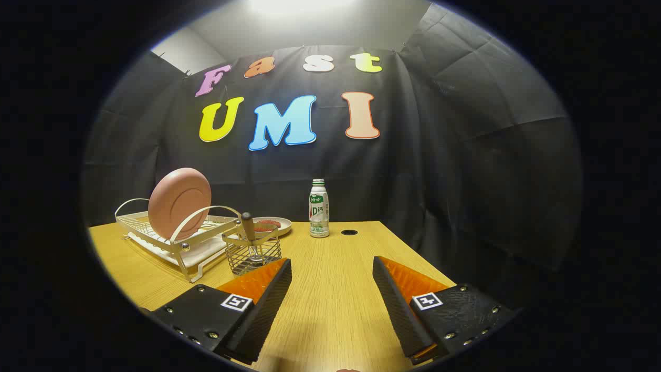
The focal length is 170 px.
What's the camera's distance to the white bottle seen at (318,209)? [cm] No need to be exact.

49 centimeters

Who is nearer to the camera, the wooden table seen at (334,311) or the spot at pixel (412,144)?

The wooden table seen at (334,311)

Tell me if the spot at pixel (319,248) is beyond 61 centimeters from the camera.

No

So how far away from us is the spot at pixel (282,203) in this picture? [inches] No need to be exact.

28 inches

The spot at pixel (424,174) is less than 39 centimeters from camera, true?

No

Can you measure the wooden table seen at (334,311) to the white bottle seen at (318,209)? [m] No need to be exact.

0.35 meters

